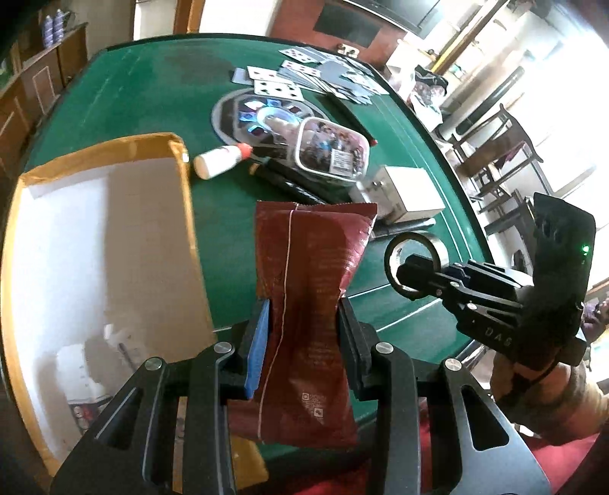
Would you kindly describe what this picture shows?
A black two-fingered gripper is around a packet above a cluttered table, while a person's hand holds another gripper with a roll of tape at the right.
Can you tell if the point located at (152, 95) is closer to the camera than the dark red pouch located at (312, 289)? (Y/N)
N
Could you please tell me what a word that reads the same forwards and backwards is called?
A palindrome.
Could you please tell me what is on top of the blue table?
The table is actually green; it holds cards, tape and other items.
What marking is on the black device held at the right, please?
White lettering, partly visible.
